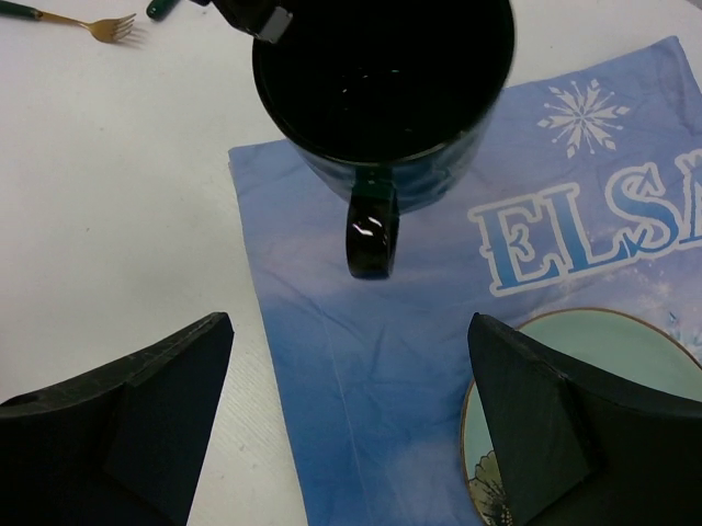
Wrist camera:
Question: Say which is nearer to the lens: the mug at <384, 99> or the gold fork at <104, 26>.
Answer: The mug.

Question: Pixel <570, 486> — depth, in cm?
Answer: 7.8 cm.

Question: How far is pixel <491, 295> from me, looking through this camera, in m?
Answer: 0.345 m.

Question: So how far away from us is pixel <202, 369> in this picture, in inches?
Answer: 4.8 in.

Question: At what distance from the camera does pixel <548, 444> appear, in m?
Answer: 0.087 m.

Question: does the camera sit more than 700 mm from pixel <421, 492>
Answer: No.

